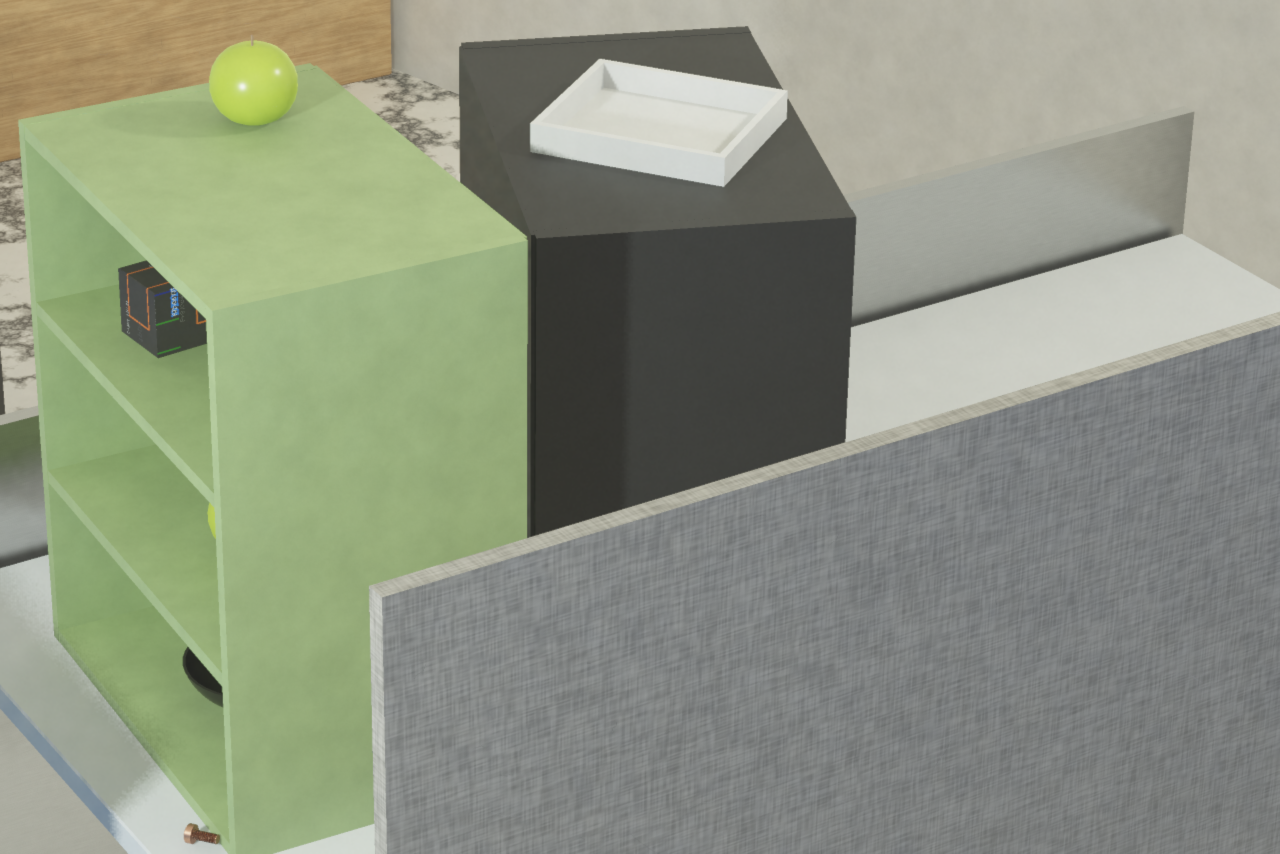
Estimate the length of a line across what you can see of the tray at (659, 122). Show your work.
True size: about 21.2 cm
Edges: (552, 104), (765, 140)
Size in the image = sqrt((765 - 552)^2 + (140 - 104)^2) = 216 px
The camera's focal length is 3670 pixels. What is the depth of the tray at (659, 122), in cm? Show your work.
Distance from the camera = focal length * true size / size in the image = 3670 * 21.2 / 216 = 360.2 cm
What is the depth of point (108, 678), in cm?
363.4
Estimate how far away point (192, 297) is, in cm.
314.9
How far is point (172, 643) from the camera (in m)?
3.694
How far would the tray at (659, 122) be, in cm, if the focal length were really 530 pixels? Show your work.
Distance from the camera = focal length * true size / size in the image = 530 * 21.2 / 216 = 52.0 cm
